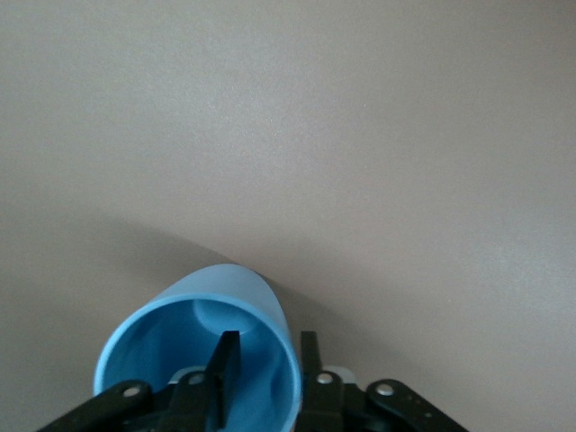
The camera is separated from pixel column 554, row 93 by 22.4 centimeters.
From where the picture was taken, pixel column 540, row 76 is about 22.2 centimeters away.
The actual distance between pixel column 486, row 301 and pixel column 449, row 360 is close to 4.9 centimeters.
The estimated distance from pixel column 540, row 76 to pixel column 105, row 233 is 29.2 centimeters.
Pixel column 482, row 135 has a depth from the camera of 22.4 centimeters.
